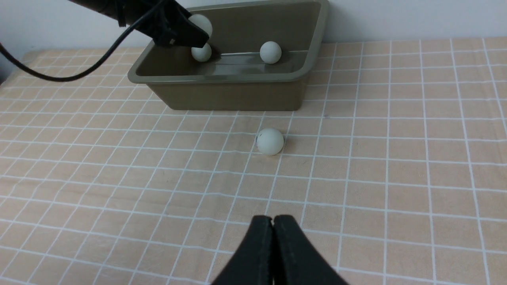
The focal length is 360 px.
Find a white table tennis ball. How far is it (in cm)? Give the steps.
Location: (270, 137)
Endpoints: (256, 141), (283, 141)
Span in pixels = 283 - 256 = 27 px
Real span ≈ 3.9 cm
Distance = focal length × real span / span in pixels = 360 × 3.9 / 27 = 52.0 cm
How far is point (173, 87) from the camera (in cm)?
57.4
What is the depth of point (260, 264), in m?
0.085
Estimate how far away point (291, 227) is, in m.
0.104
